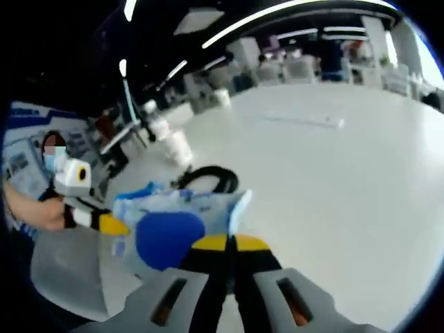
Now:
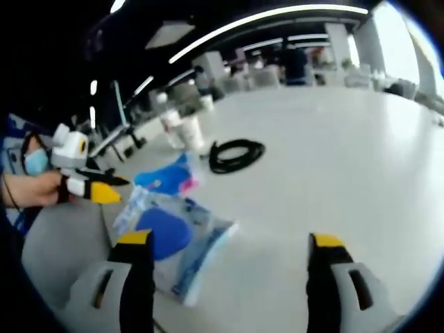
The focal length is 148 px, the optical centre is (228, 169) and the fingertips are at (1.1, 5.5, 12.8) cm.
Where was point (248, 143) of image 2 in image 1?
[221, 172]
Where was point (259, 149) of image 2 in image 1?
[231, 182]
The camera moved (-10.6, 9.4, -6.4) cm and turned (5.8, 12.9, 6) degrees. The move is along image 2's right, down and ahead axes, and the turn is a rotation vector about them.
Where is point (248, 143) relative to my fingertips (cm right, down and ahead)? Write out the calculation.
Same point in image 1: (221, 172)
Lens distortion: small
Without the rotation = (221, 172) rotated by (-5.8, -12.9, -6) degrees = (188, 190)
Shift in x = 188 − 248 = -60 px
Pixels from centre = 188 − 228 = -40 px
Depth = (focal length × move right − pixels from centre × move ahead) / shift = (148 × (-10.6) − (-40) × (-6.4)) / (-60) = (-1568.8 − 256) / (-60) = -1824.8 / (-60) = 30.4 cm
Right of the camera ≈ 4.3 cm
Down from the camera ≈ -5.3 cm
Offset = (right, down, depth) − fingertips = (4.3, -5.3, 30.4) − (1.1, 5.5, 12.8) = (3.2, -10.8, 17.6) cm
Would closing now pinch that exact spot? no
